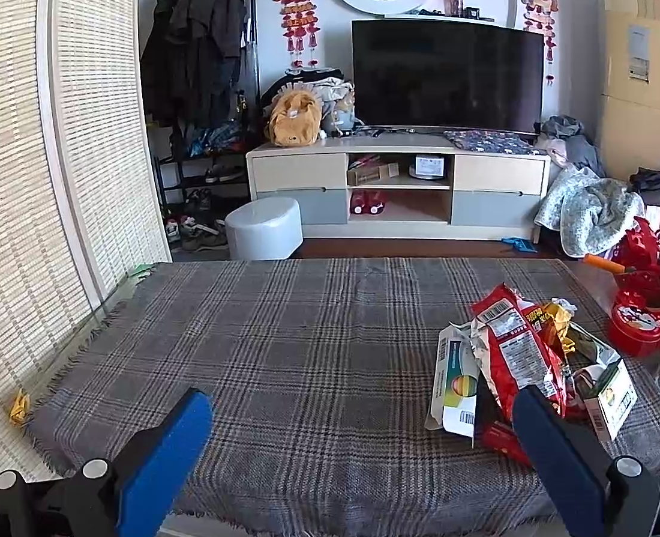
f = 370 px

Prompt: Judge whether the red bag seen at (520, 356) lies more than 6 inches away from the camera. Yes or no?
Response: yes

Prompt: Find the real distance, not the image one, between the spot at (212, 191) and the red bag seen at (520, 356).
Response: 83 inches

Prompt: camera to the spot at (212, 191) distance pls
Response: 86 inches

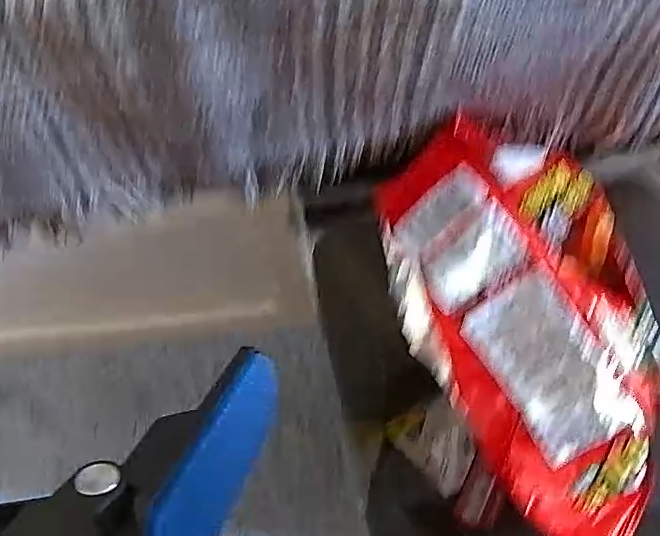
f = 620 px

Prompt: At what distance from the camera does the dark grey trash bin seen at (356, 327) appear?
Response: 11 inches

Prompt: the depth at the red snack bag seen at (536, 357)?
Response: 10 inches

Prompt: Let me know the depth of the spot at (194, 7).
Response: 7 inches

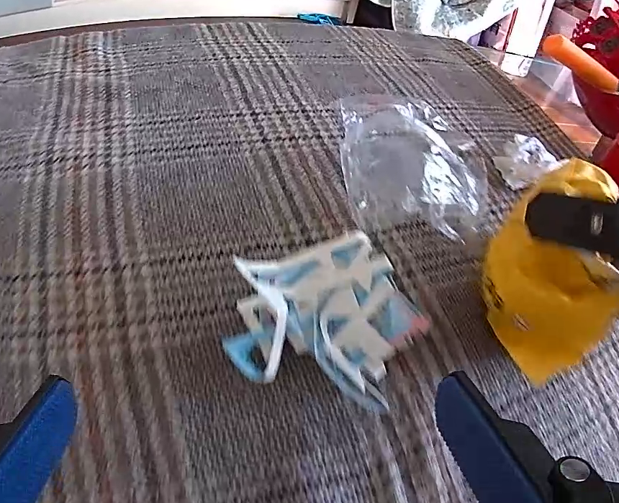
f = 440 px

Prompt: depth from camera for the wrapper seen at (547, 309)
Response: 5 inches

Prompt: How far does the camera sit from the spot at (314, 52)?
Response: 13 inches

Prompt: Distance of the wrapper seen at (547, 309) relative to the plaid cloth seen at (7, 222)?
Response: 9 inches

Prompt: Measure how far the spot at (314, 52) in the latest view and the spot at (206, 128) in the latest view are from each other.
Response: 6 inches

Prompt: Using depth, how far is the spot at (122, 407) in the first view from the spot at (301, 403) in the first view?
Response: 11 inches

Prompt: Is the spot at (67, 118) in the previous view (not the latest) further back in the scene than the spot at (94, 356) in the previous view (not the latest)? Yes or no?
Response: no

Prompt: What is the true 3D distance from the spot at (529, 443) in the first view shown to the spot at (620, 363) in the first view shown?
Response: 16 inches

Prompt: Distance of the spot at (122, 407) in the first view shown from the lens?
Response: 18 inches

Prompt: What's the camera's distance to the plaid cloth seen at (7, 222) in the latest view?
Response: 7 inches

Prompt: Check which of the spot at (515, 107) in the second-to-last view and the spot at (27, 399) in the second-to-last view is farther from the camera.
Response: the spot at (27, 399) in the second-to-last view

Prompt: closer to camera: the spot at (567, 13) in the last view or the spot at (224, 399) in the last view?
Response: the spot at (224, 399) in the last view

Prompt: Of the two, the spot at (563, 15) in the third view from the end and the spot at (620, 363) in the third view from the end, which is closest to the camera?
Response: the spot at (620, 363) in the third view from the end

